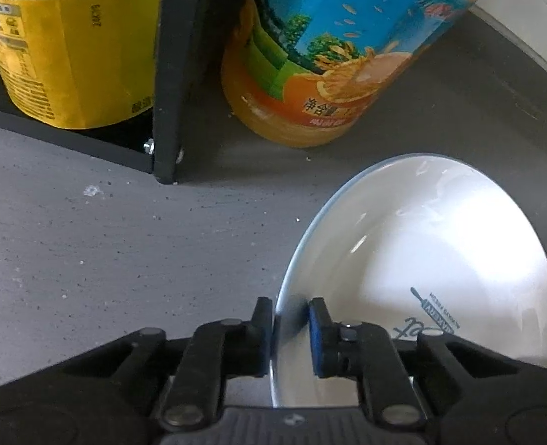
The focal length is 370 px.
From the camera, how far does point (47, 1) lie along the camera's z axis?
0.08 meters

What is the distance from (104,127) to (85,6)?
0.07 m

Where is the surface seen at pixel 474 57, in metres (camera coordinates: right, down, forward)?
(0.186, -0.154, 0.285)

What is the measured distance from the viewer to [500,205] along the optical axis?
19.3cm

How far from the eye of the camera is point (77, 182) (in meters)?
0.17

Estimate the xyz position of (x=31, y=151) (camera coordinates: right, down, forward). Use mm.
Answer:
(-127, -36, 161)

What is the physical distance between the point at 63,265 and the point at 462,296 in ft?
0.72

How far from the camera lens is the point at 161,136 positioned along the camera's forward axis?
0.441 feet

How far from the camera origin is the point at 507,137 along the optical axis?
28.2 cm

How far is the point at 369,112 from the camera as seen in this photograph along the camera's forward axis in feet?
0.77

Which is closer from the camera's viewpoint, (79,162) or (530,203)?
(79,162)

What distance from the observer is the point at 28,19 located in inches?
3.26

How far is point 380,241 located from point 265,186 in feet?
0.22

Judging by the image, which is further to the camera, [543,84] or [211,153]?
[543,84]

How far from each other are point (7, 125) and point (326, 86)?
0.16m

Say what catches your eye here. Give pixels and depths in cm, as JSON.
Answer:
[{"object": "orange juice bottle", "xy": [347, 35], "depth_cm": 11.6}, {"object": "black rack", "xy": [170, 35], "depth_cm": 8.5}, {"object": "yellow label", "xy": [62, 35], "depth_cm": 9.2}, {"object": "dark grey counter", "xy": [46, 264], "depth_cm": 15.2}]

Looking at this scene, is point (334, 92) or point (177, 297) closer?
point (334, 92)

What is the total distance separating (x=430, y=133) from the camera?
0.813ft
